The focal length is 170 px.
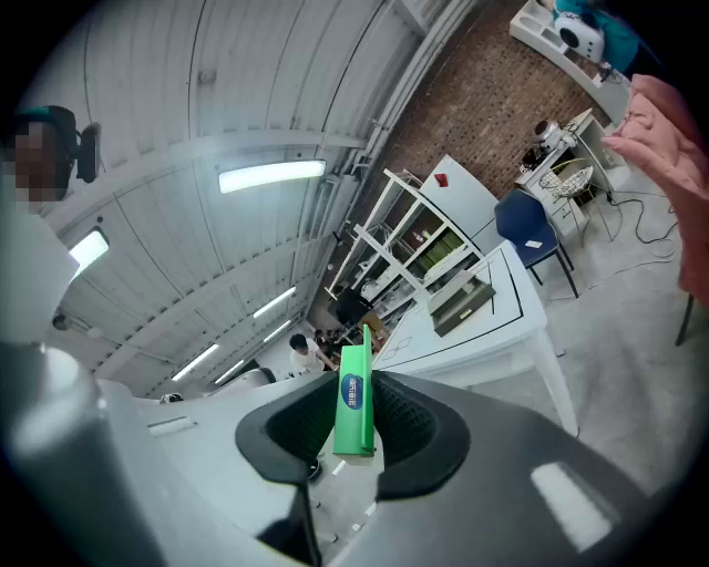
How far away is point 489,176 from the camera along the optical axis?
1.57 metres

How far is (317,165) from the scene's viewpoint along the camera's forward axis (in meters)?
1.64

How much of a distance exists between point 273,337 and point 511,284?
580.4 cm

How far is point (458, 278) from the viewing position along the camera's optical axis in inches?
26.86

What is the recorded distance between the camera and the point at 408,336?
0.80 m

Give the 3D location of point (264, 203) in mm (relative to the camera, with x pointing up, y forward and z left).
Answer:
(1134, 1934, 1215)

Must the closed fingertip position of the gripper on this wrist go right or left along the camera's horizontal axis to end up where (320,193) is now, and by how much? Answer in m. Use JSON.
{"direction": "left", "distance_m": 0.535}

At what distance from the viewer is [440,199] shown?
165.6 cm

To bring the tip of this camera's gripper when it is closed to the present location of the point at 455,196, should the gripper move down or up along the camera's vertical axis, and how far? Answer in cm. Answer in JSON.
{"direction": "up", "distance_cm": 105.5}

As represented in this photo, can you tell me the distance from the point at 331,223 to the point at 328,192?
0.76m

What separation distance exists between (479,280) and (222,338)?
4805mm

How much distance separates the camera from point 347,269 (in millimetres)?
3746

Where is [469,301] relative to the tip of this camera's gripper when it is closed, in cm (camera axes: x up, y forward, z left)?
(1.0, 36.1, -36.5)

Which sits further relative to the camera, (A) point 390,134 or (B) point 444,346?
(A) point 390,134

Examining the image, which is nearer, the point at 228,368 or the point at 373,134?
the point at 373,134

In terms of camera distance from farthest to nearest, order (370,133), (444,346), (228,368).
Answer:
(228,368) > (370,133) > (444,346)

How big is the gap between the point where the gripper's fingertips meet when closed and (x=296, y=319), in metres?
5.60

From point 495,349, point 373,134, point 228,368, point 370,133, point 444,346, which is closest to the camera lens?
point 495,349

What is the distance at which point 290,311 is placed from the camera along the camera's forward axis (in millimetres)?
5295

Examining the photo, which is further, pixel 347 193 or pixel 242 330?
pixel 242 330

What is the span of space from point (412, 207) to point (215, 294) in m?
3.02

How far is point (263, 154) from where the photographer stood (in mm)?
1389

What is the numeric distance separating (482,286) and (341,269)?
3.01m

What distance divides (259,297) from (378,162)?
12.276 ft

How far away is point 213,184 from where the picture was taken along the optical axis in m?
1.21

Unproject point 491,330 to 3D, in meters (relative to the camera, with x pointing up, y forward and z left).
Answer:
(-0.106, 0.345, -0.340)

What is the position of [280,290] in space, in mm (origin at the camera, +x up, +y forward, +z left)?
(-73, 4337, 2029)
